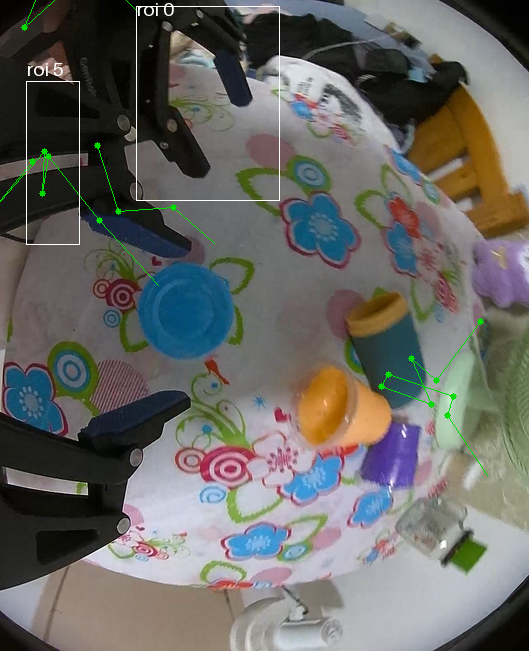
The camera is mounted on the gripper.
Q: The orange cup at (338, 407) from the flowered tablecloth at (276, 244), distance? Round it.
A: 17 cm
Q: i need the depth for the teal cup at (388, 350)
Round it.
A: 20 cm
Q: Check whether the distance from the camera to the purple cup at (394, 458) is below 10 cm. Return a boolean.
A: false
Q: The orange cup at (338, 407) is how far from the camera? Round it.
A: 24 cm
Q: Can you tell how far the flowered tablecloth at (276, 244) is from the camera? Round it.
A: 23 cm
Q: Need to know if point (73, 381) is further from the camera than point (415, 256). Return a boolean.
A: false
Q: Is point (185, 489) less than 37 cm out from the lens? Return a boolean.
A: true
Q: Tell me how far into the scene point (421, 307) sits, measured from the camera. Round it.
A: 28 cm
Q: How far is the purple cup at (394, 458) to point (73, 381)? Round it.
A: 32 cm
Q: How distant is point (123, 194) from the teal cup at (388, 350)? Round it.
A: 22 cm
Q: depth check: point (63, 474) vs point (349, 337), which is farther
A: point (349, 337)
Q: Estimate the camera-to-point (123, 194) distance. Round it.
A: 7 cm
